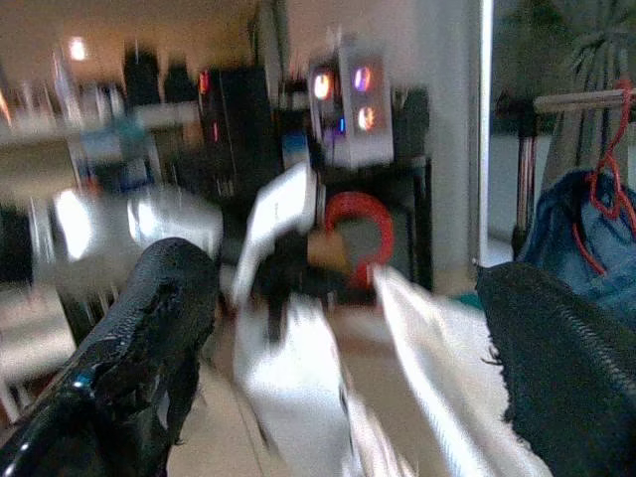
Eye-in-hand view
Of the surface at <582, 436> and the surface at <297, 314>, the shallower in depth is the surface at <582, 436>.
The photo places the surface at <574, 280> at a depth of 0.535 meters.
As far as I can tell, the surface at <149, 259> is 0.084 meters from the camera.
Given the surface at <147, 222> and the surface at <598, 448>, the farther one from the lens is the surface at <147, 222>.
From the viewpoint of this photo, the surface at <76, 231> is 0.276 meters away.
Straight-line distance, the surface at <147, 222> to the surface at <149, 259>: 0.222 meters.
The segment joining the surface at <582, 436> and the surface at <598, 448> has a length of 0.003 meters.
